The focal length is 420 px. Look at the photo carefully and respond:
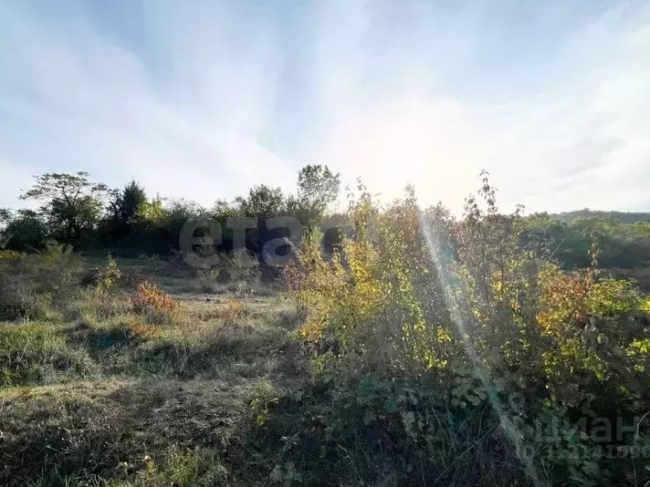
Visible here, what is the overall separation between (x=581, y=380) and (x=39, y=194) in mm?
25777

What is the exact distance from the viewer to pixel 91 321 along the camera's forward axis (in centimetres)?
630

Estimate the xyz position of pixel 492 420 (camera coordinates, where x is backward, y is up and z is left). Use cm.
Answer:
(-257, -104, -97)

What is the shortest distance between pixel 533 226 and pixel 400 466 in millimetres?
1679

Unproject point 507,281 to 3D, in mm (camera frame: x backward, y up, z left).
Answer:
(-2636, -227, -1075)

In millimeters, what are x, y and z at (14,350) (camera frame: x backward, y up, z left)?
(-4834, -1341, 3876)

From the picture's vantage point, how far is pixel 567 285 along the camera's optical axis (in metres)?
2.50

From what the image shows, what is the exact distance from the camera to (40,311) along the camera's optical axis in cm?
688

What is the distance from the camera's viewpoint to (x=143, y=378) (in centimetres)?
428

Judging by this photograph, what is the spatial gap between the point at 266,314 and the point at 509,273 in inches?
225

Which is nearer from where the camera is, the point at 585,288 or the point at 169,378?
the point at 585,288

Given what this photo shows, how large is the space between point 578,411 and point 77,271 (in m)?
11.3

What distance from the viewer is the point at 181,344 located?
542 cm

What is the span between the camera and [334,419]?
2889mm

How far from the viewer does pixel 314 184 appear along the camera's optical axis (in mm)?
26230

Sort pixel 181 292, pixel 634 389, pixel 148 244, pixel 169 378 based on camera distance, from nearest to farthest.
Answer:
pixel 634 389, pixel 169 378, pixel 181 292, pixel 148 244

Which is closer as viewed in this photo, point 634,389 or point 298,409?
point 634,389

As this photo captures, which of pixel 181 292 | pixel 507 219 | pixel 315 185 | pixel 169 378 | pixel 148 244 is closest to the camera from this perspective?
pixel 507 219

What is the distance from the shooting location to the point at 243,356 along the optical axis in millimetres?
5324

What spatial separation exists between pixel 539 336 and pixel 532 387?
0.31m

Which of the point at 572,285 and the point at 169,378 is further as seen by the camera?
the point at 169,378

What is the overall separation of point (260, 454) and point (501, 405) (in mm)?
1522

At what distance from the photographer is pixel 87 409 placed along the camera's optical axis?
3.10 m
